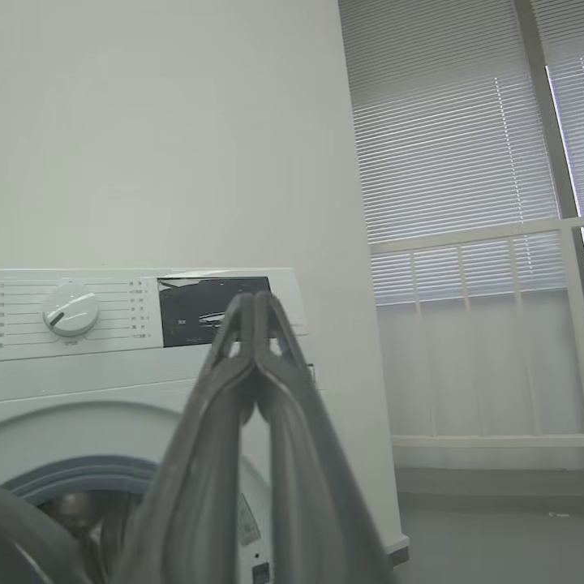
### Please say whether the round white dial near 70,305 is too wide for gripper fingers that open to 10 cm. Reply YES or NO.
NO.

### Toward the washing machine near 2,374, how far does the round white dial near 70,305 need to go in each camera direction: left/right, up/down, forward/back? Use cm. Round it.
left by 5, down by 7, back by 3

